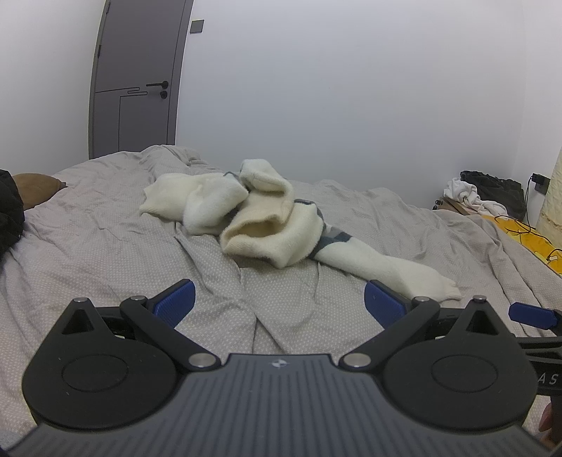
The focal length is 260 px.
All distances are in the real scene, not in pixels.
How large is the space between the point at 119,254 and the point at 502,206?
1578 mm

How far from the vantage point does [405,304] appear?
3.81 inches

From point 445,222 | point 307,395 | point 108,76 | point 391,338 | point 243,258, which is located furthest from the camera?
point 108,76

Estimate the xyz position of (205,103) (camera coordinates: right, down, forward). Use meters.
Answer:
(-0.506, -0.732, 1.459)

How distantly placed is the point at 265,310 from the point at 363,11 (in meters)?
1.55

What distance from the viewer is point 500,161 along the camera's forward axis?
1.21m

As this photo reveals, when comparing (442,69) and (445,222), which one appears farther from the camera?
(442,69)

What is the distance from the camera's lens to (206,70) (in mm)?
1376

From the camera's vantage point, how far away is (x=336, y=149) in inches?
55.84

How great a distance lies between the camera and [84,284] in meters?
0.33

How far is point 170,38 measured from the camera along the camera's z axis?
4.324 feet

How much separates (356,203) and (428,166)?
79.7 centimetres

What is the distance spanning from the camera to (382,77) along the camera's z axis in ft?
3.98

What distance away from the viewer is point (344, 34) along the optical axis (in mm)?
1156

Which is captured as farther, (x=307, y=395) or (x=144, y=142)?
(x=144, y=142)

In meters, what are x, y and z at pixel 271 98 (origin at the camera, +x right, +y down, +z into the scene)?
(-0.087, -0.701, 1.379)

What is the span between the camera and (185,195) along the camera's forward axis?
1.947 ft

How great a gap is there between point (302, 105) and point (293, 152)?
27.4cm

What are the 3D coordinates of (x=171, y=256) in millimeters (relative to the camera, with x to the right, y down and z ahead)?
(-216, 64, 456)

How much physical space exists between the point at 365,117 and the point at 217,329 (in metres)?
1.34

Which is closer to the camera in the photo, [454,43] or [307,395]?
[307,395]

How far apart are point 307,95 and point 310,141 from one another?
265 millimetres

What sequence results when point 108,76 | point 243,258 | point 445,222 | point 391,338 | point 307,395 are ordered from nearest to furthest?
point 307,395 → point 391,338 → point 243,258 → point 445,222 → point 108,76
